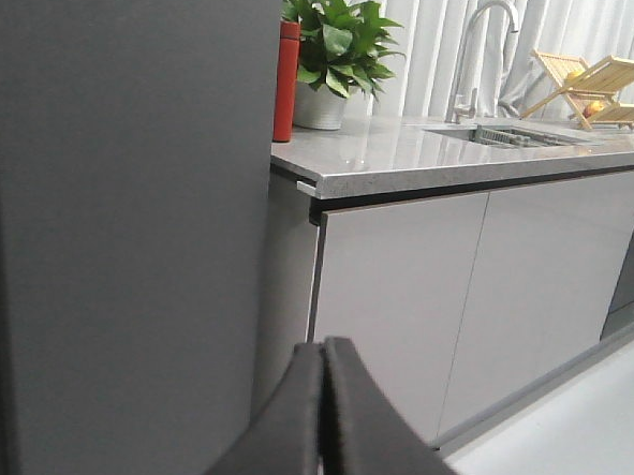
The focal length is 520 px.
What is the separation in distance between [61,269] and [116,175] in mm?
118

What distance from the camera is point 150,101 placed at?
0.600 meters

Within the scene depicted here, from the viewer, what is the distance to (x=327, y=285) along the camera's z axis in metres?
0.985

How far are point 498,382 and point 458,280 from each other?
21.54 inches

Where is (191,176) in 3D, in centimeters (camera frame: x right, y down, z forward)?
(-15.9, -7.8, 66.9)

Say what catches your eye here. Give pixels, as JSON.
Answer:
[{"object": "red bottle", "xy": [285, 80]}, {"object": "tap", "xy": [462, 54]}, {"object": "plant", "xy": [338, 43]}, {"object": "wooden rack", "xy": [594, 80]}]

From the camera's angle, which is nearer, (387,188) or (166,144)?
(166,144)

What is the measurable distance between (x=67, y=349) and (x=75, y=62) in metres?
0.312

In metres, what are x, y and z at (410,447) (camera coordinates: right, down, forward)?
(0.013, 0.029, 0.074)

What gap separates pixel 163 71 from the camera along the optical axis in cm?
60.1

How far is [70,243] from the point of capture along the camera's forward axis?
576 mm

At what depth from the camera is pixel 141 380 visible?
702mm

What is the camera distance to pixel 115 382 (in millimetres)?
671

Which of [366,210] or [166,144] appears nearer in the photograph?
[166,144]

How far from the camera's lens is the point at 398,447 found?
0.074m

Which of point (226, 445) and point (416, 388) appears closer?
point (226, 445)

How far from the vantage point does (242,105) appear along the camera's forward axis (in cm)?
69.3

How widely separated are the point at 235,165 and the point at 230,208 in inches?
2.35
